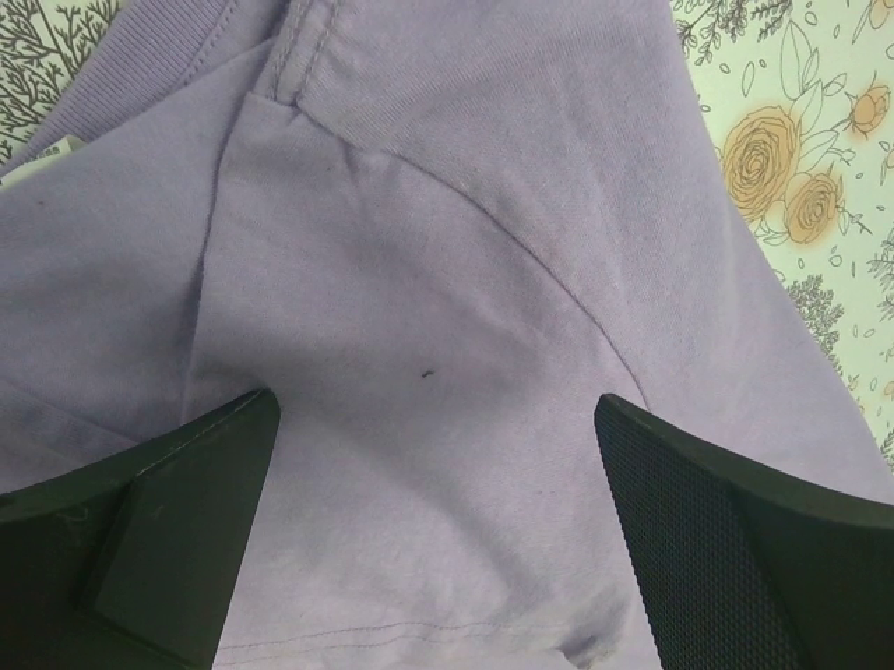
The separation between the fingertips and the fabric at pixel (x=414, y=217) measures 5 centimetres.
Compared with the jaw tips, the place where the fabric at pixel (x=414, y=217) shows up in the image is higher.
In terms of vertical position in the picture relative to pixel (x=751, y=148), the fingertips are further down.
